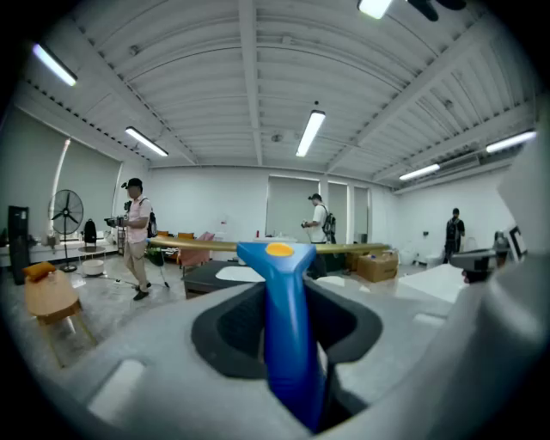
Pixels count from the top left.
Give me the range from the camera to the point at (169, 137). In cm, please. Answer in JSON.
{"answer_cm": 189.2}
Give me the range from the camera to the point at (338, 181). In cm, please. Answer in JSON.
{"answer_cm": 374.5}
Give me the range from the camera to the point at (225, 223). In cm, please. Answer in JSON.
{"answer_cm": 301.4}
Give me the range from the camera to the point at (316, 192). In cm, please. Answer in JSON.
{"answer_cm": 375.0}
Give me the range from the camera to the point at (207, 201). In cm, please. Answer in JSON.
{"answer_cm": 322.0}
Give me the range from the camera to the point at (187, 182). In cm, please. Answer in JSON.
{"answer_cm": 316.6}
